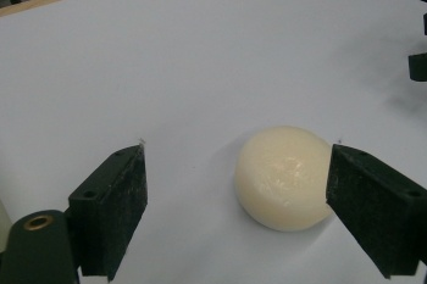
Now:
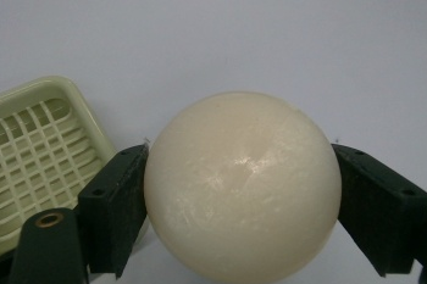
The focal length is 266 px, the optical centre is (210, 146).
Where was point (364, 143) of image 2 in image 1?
hidden
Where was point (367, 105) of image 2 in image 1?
[250, 109]
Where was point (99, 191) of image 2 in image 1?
on the gripper
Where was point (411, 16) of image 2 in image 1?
[296, 29]
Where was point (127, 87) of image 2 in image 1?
[15, 120]
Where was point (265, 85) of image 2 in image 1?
[153, 103]
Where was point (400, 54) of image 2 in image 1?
[284, 61]
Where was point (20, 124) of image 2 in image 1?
out of view
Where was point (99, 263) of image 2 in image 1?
on the gripper
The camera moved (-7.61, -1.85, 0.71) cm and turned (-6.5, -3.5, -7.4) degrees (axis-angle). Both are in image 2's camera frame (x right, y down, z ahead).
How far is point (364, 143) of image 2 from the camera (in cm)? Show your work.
Same point in image 1: hidden, so can't triangulate
Depth: about 20.1 cm
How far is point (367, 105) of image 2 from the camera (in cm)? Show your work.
Same point in image 1: (250, 109)
Lens distortion: small
Without the rotation = (250, 109) rotated by (6.5, 3.5, 7.4) degrees = (274, 84)
Shift in x = 274 - 367 = -93 px
Pixels from centre = 274 - 210 = 64 px
Depth = (focal length * move right - pixels from centre * move ahead) / shift = (266 * (-7.61) - 64 * 0.71) / (-93) = (-2024.26 - 45.44) / (-93) = -2069.7 / (-93) = 22.3 cm
